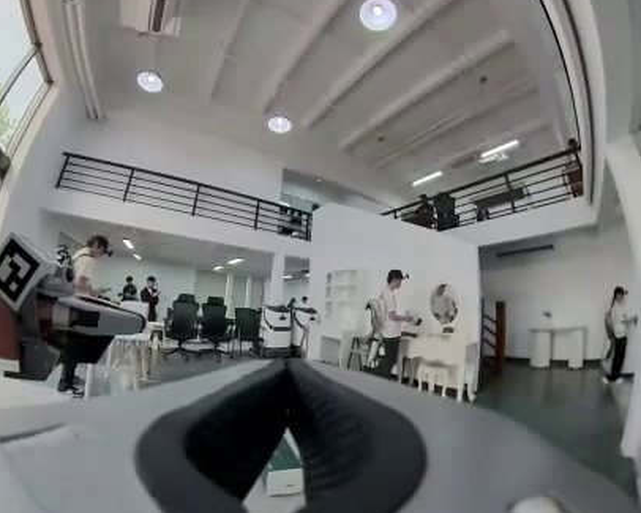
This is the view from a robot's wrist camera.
The actual distance between the spot at column 284, row 22 and the spot at column 112, row 160 is close to 15.8 feet.
The actual distance between the spot at column 384, row 44 and the spot at column 442, row 344 is close to 18.8 feet.
The actual distance between the spot at column 229, row 275 and the spot at column 447, row 261 is close to 17.2 feet.
In camera coordinates, the spot at column 384, row 44 has a depth of 13.0 feet.
From where the picture was taken, the spot at column 362, row 101 is about 18.7 feet away.
Of the spot at column 447, row 261 and the spot at column 229, row 275, the shallower in depth is the spot at column 447, row 261.
The camera depth at the spot at column 112, row 160 is 12.7 feet.
Between the spot at column 442, row 344 and the spot at column 284, row 22, the nearer to the camera turns out to be the spot at column 442, row 344.
